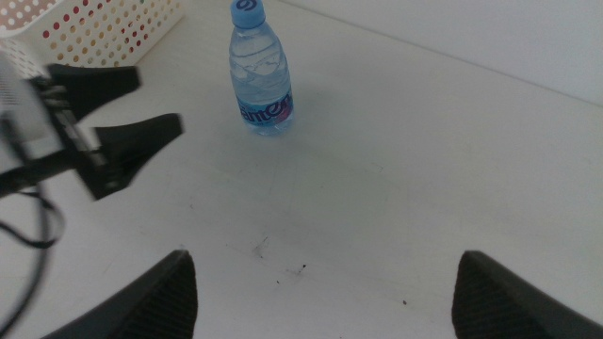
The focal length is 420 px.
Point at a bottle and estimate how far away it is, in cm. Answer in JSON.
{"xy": [261, 76], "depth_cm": 45.4}
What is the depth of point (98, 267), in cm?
43.4
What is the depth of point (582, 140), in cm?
50.9
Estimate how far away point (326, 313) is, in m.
0.40
